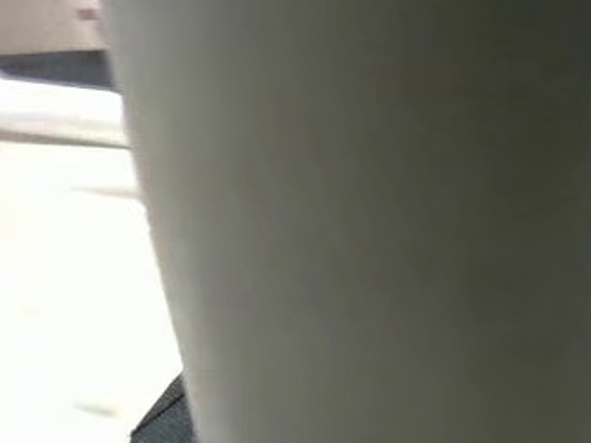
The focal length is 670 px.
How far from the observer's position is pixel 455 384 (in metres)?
0.051

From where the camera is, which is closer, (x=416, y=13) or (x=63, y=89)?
(x=416, y=13)

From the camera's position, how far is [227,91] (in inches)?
1.79

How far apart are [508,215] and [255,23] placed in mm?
21

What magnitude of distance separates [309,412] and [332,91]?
0.027 metres

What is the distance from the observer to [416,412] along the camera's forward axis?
5.3cm

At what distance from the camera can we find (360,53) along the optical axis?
42 millimetres

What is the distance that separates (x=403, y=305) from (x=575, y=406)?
0.054 ft

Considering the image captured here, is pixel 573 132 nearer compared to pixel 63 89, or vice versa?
pixel 573 132

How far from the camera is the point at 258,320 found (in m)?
0.053

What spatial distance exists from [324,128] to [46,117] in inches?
16.80

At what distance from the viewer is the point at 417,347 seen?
50 mm

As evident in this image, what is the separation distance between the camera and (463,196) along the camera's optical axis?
44 millimetres

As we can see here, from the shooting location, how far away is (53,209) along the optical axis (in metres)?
0.377

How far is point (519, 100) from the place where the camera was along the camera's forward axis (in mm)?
41

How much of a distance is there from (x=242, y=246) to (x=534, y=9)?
0.026 m

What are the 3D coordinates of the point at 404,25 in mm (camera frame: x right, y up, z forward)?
(7, 12, 40)

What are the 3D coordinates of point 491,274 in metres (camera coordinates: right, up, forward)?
(0.014, -0.004, 0.046)

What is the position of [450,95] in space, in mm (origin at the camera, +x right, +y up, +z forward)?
(10, 8, 41)
